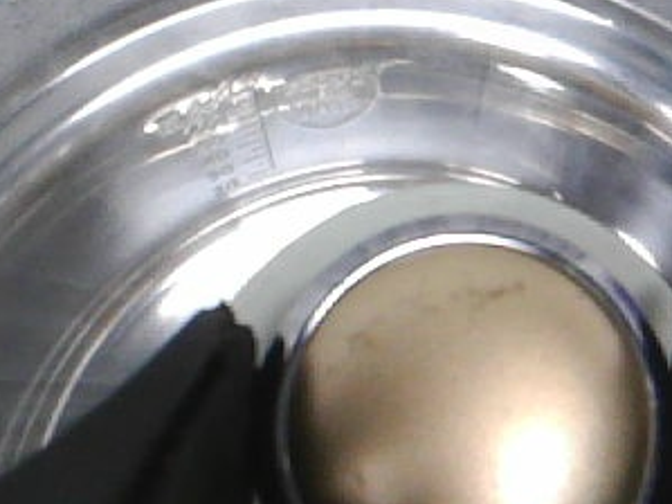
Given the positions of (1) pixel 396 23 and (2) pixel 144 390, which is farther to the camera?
(1) pixel 396 23

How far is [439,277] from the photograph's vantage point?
0.377 feet

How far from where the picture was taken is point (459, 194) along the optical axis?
0.410 ft

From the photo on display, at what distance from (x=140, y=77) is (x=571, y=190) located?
0.263ft

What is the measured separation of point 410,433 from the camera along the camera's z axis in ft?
0.360

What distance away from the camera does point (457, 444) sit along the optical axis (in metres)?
0.109

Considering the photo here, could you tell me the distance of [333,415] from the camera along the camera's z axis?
0.112m

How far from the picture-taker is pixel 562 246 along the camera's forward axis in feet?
0.383

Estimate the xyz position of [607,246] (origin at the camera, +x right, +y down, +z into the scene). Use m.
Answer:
(0.030, 0.000, 0.120)

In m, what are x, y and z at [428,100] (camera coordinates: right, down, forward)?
(0.017, -0.028, 0.202)

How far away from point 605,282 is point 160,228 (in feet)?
0.359

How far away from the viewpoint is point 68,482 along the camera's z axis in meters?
0.086

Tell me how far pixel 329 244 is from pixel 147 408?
32 mm

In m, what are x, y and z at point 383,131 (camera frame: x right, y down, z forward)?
(0.009, -0.022, 0.205)

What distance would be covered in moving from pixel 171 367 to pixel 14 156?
0.326 feet

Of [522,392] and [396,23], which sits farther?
[396,23]

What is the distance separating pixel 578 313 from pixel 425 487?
2.3cm

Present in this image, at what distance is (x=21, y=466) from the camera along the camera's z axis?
0.088 metres

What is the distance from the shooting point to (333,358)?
0.372ft
